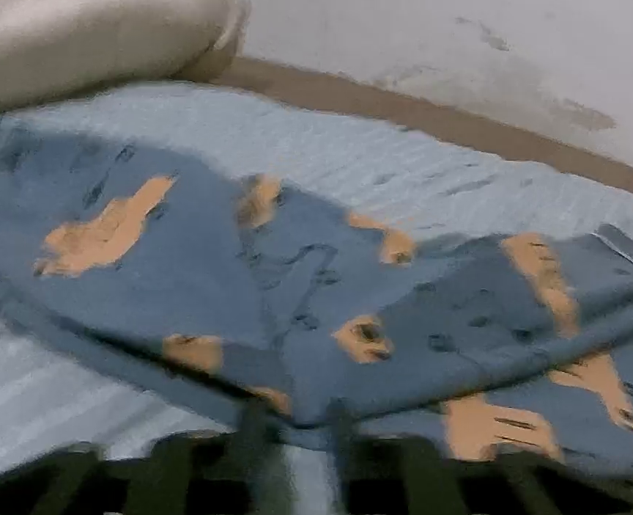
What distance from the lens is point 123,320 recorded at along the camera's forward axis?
0.180 meters

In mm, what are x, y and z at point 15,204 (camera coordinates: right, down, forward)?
(-162, -30, 262)

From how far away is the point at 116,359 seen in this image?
0.166 m

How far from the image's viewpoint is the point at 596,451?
0.164 m

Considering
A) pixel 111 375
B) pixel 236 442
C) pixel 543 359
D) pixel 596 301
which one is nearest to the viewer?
pixel 236 442

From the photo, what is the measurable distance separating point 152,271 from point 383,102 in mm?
1135

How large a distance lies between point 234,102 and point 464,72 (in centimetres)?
89.5

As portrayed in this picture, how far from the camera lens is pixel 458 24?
134.0 centimetres

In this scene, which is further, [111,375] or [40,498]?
[111,375]

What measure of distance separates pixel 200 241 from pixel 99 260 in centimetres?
4.5

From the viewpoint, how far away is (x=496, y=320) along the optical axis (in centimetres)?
21.7

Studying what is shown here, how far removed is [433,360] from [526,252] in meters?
0.085

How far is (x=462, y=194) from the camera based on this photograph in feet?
1.539

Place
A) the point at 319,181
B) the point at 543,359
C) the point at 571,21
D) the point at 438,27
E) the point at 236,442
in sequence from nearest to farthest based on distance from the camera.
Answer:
the point at 236,442, the point at 543,359, the point at 319,181, the point at 571,21, the point at 438,27

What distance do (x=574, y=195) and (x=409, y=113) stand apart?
0.734m

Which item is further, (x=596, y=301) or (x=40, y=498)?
(x=596, y=301)

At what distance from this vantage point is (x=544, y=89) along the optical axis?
1.275m

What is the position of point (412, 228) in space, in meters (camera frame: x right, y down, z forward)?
(0.067, -0.020, 0.379)

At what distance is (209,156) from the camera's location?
474 millimetres

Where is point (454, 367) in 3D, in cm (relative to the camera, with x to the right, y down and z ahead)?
(5.1, 4.0, 19.3)

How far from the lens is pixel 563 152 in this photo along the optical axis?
3.712ft

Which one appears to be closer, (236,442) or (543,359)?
(236,442)

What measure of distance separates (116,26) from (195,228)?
575mm
